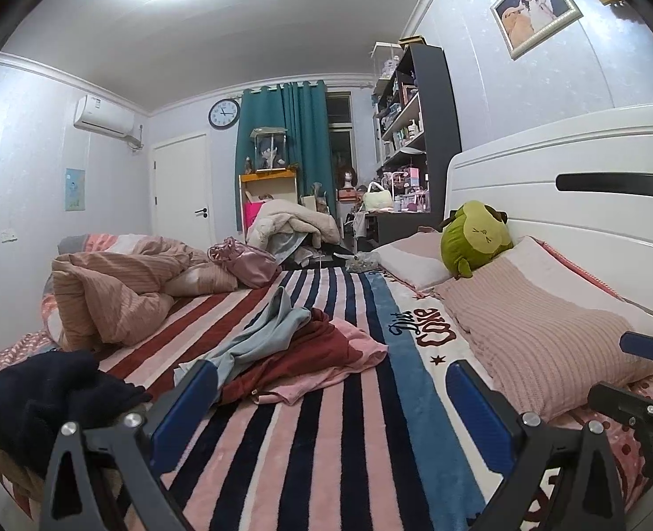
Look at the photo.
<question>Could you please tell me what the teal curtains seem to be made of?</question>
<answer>Fabric</answer>
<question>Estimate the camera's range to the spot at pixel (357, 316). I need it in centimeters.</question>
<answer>76.4 centimeters</answer>
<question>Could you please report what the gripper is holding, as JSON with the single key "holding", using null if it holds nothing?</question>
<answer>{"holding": null}</answer>
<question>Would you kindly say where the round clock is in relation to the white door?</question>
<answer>The round clock is on the wall, above and to the right of the white door.</answer>
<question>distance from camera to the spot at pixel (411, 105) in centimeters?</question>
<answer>159.8 centimeters</answer>
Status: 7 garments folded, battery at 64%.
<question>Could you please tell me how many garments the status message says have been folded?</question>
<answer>7 garments</answer>
